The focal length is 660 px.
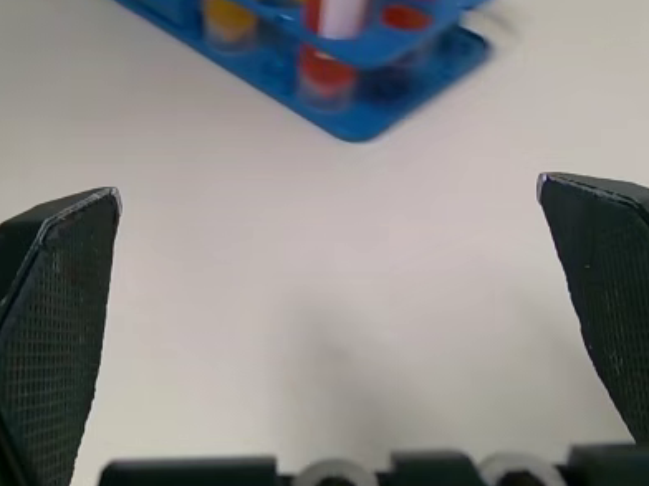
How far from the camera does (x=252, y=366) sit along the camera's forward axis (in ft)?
0.735

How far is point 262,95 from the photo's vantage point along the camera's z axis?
0.325 metres

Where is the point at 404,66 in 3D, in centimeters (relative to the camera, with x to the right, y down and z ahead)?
(4.2, -9.3, 34.1)

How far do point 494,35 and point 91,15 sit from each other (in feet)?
0.769

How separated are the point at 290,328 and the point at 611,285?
15.8 cm

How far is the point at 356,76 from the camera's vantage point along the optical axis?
1.078 feet

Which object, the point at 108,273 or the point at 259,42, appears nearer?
the point at 108,273

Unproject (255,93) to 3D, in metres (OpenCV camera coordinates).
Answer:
(-0.035, -0.076, 0.326)

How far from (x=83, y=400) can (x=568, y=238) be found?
7.1cm

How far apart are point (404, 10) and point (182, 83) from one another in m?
0.116

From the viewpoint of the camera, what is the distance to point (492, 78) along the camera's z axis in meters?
0.353

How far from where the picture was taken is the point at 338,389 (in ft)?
0.730

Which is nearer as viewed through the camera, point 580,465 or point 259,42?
point 580,465

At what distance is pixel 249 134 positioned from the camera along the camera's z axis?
0.999ft

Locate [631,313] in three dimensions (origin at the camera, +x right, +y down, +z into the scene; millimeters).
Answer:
(37, 8, 82)

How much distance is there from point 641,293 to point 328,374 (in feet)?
0.508

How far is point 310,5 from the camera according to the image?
27.6cm

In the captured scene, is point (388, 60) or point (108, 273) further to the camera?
point (388, 60)

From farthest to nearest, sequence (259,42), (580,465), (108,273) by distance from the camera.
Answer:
(259,42), (108,273), (580,465)

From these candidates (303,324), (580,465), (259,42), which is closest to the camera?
(580,465)

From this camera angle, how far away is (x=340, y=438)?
0.212m

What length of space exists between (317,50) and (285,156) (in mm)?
50

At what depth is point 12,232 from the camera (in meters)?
0.073
